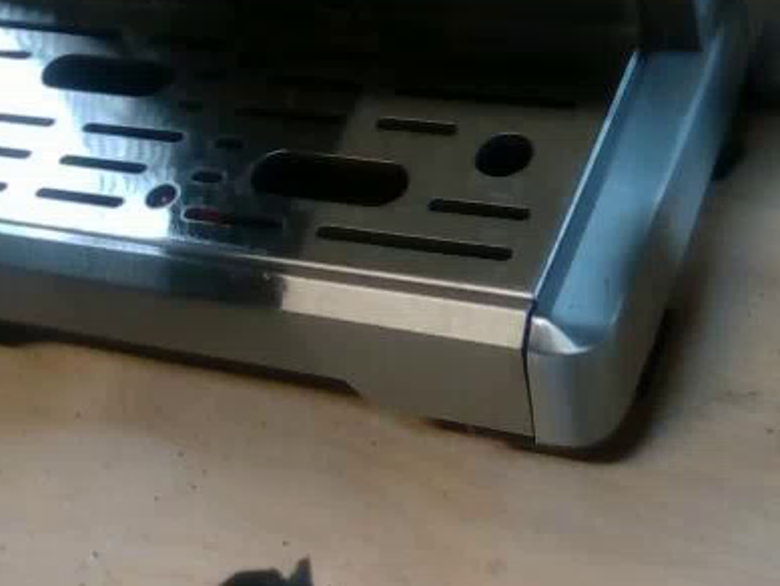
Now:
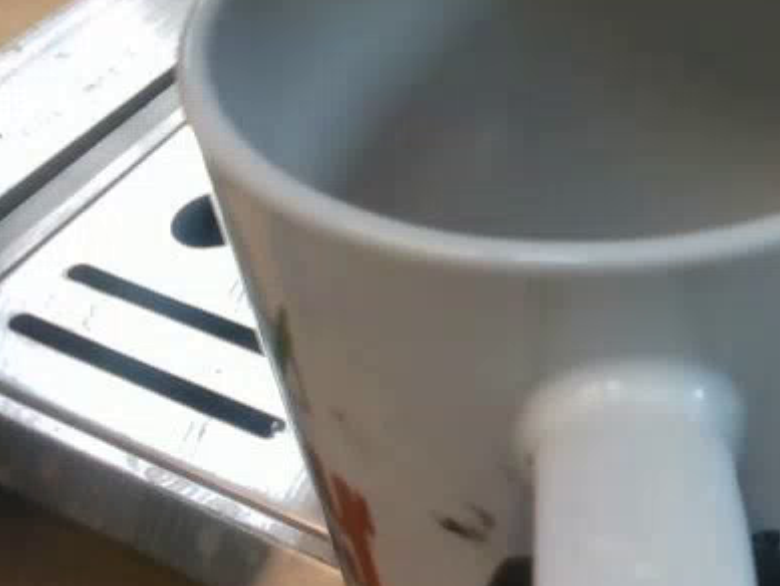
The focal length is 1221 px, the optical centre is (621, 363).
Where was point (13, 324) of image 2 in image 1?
out of view
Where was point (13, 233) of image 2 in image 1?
out of view
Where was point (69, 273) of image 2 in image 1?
out of view
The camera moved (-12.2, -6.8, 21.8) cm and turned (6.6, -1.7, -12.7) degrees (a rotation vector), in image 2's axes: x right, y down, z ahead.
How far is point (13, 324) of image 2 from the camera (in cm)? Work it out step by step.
In image 1: out of view, so can't triangulate
Depth ≈ 24.8 cm
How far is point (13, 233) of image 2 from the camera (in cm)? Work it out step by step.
In image 1: out of view, so can't triangulate
Depth ≈ 27.2 cm
